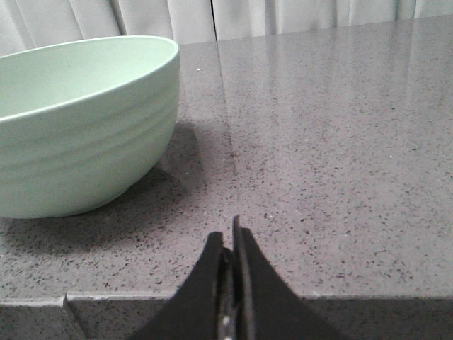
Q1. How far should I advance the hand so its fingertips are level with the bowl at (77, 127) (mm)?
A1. 78 mm

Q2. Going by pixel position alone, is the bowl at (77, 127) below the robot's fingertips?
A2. no

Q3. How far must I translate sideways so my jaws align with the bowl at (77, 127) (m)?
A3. left 0.080 m

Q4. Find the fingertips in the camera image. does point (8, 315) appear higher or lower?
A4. lower

